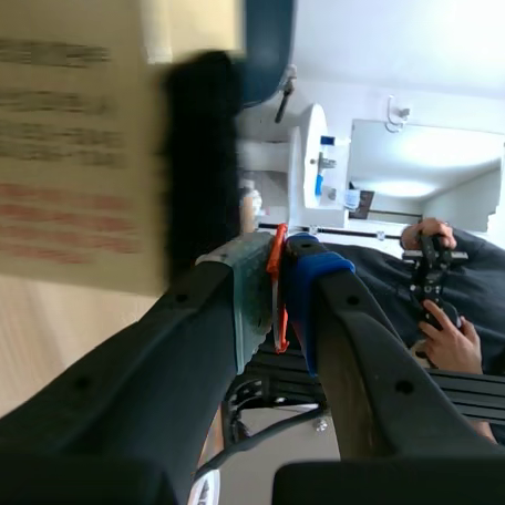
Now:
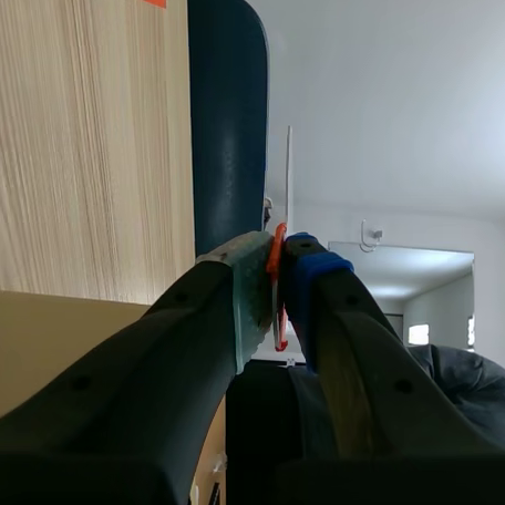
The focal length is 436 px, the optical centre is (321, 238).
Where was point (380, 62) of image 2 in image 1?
out of view
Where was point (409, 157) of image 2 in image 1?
[446, 19]
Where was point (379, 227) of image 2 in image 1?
[406, 105]
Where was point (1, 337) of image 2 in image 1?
out of view
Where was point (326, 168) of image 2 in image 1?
[354, 33]
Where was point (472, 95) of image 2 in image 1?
out of view
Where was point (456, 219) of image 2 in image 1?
[489, 100]
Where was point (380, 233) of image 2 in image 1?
[407, 111]
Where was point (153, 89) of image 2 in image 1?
out of view
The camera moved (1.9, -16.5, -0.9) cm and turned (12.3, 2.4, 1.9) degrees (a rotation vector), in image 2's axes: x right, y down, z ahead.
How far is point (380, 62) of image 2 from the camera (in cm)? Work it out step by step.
Match in image 1: out of view, so can't triangulate
Estimated depth ~ 143.5 cm
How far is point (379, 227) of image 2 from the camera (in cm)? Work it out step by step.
Match in image 1: (406, 105)
Lens distortion: small
Without the rotation = (406, 105) rotated by (-12.3, -2.4, -1.9) degrees = (381, 201)
Parallax in y = 201 - 227 = -26 px
Pixels from centre = 201 - 238 = -37 px
Depth = (focal length * move down - pixels from centre * move ahead) / parallax = (436 * (-16.5) - (-37) * (-0.9)) / (-26) = (-7194 - 33.3) / (-26) = -7227.3 / (-26) = 278.0 cm
